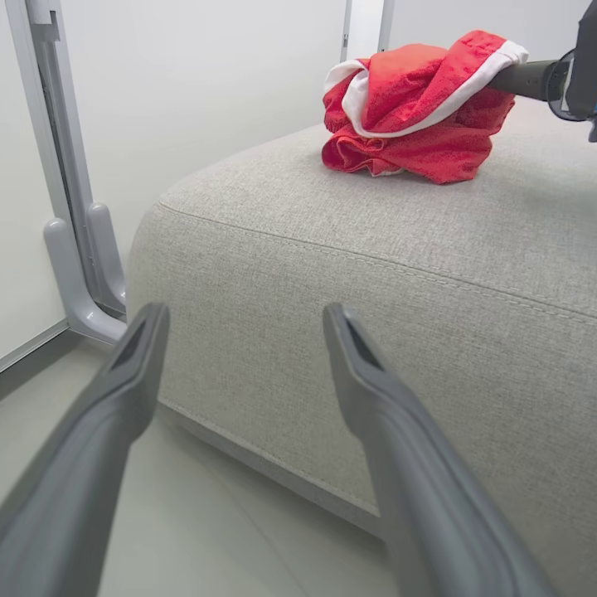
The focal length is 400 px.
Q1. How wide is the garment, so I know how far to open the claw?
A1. 9.9 cm

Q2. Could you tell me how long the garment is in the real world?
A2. 15.0 cm

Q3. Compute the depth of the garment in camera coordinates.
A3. 30.0 cm

